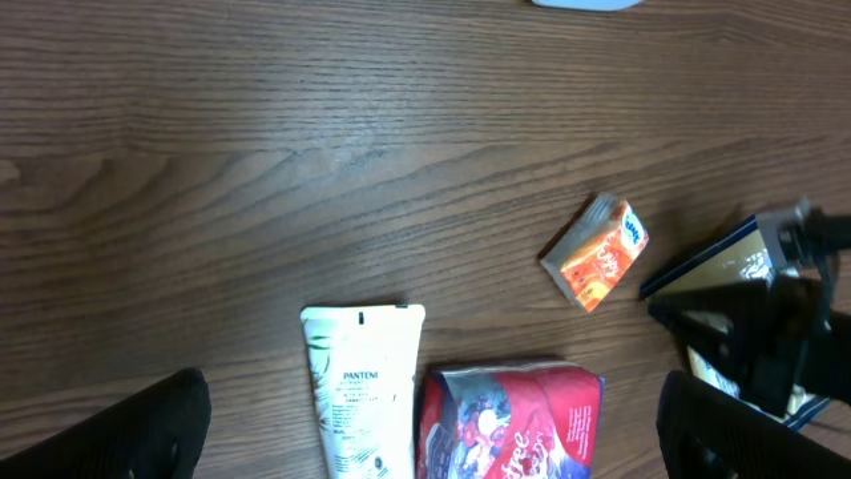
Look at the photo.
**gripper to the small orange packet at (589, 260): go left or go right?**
Easy: right.

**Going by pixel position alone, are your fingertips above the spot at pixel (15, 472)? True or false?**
True.

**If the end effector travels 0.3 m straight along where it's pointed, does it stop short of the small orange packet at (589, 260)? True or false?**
false

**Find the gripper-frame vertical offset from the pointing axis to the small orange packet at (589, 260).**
It's 0.073 m down in the gripper's frame.

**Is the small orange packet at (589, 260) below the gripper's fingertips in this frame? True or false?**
False.

